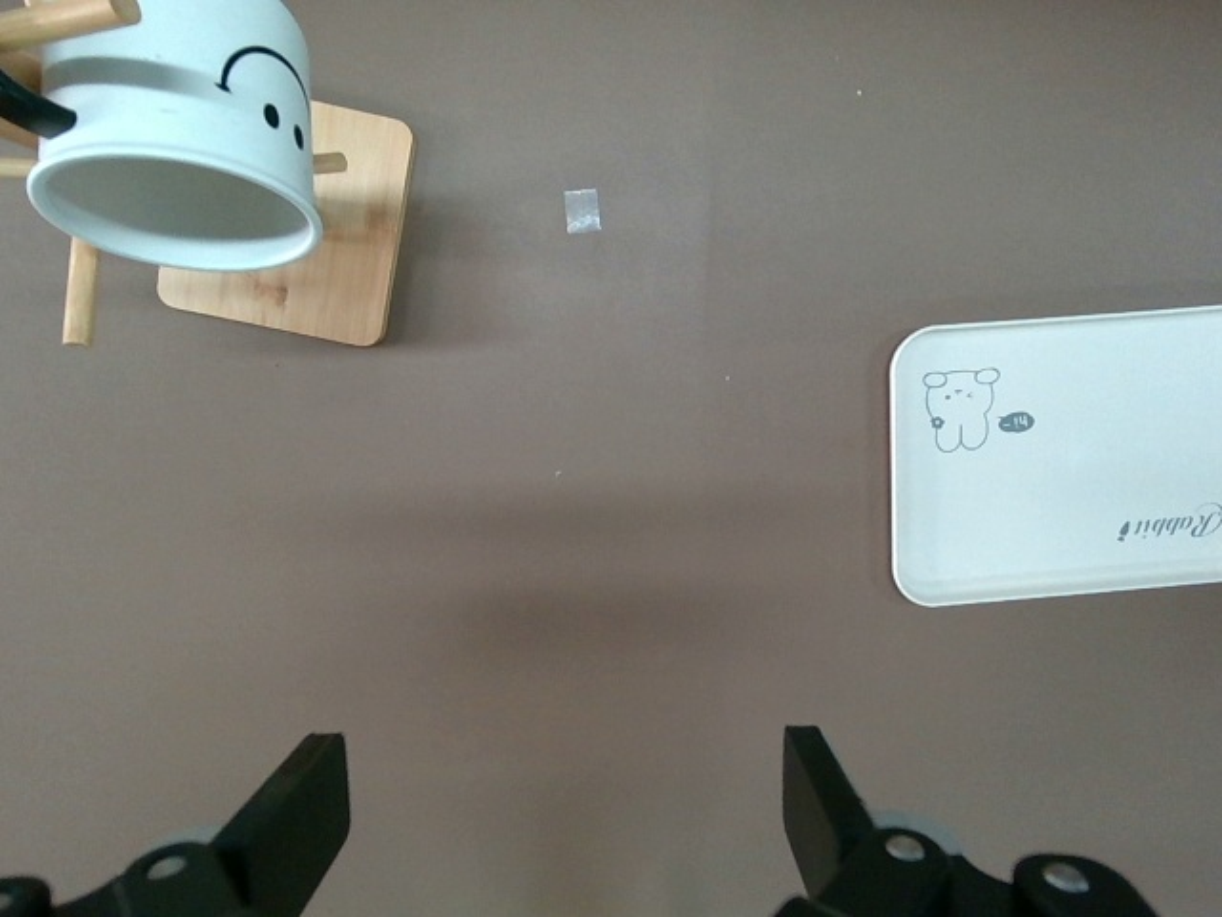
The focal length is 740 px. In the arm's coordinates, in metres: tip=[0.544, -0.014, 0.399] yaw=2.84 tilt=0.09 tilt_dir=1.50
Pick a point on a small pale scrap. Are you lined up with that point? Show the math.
Small pale scrap: at (583, 214)
Where the gripper would land: (592, 455)
Offset right in the picture ≈ -0.002 m
Offset up in the picture ≈ 0.176 m
Picture right, in the arm's axes = (cos(yaw), sin(yaw)) = (cos(2.84), sin(2.84)) = (-0.955, 0.297)
Picture up, in the arm's axes = (-sin(yaw), cos(yaw)) = (-0.297, -0.955)
Move = offset right × picture right + offset up × picture up = -0.002 × (-0.955, 0.297) + 0.176 × (-0.297, -0.955) = (-0.050, -0.169) m
Target = tip + move = (0.544, -0.014) + (-0.050, -0.169) = (0.494, -0.183) m
Distance to move = √((-0.050)² + (-0.169)²) = 0.176 m
Lined up (within 0.02 m)? 0.176 ≥ 0.02, so no
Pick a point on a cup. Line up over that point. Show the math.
Cup: at (172, 119)
Where the gripper would land: (592, 455)
Offset right in the picture ≈ -0.130 m
Offset up in the picture ≈ 0.163 m
Picture right, in the arm's axes = (cos(yaw), sin(yaw)) = (cos(2.84), sin(2.84)) = (-0.955, 0.297)
Picture up, in the arm's axes = (-sin(yaw), cos(yaw)) = (-0.297, -0.955)
Move = offset right × picture right + offset up × picture up = -0.130 × (-0.955, 0.297) + 0.163 × (-0.297, -0.955) = (0.076, -0.194) m
Target = tip + move = (0.544, -0.014) + (0.076, -0.194) = (0.620, -0.208) m
Distance to move = √(0.076² + (-0.194)²) = 0.208 m
Already lined up (within 0.02 m)? 0.208 ≥ 0.02, so no
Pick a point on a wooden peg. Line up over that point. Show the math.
Wooden peg: at (83, 262)
Where the gripper would land: (592, 455)
Offset right in the picture ≈ -0.202 m
Offset up in the picture ≈ 0.124 m
Picture right, in the arm's axes = (cos(yaw), sin(yaw)) = (cos(2.84), sin(2.84)) = (-0.955, 0.297)
Picture up, in the arm's axes = (-sin(yaw), cos(yaw)) = (-0.297, -0.955)
Move = offset right × picture right + offset up × picture up = -0.202 × (-0.955, 0.297) + 0.124 × (-0.297, -0.955) = (0.156, -0.178) m
Target = tip + move = (0.544, -0.014) + (0.156, -0.178) = (0.700, -0.192) m
Distance to move = √(0.156² + (-0.178)²) = 0.237 m
Already lined up (within 0.02 m)? 0.237 ≥ 0.02, so no
